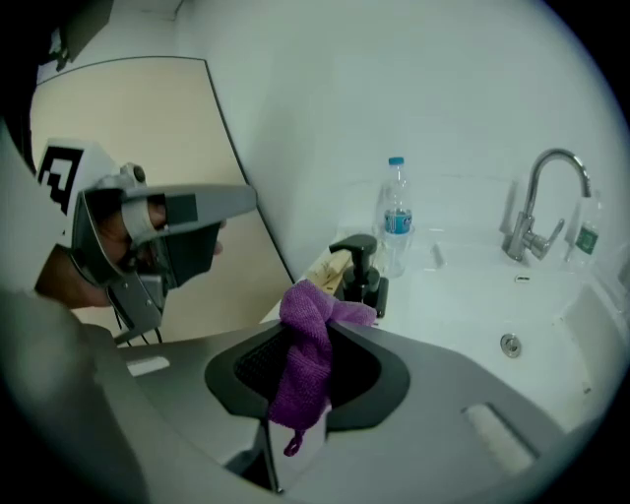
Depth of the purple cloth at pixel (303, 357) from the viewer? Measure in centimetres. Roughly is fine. 9 cm from the camera.
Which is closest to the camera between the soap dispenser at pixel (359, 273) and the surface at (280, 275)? The soap dispenser at pixel (359, 273), I think.
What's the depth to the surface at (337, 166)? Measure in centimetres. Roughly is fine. The depth is 38 cm.
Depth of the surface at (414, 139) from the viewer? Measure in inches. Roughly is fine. I'd estimate 10 in.
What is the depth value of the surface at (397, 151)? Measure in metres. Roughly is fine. Depth: 0.29 m.
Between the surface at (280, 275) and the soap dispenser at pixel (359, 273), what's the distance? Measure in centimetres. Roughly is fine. I get 54 cm.
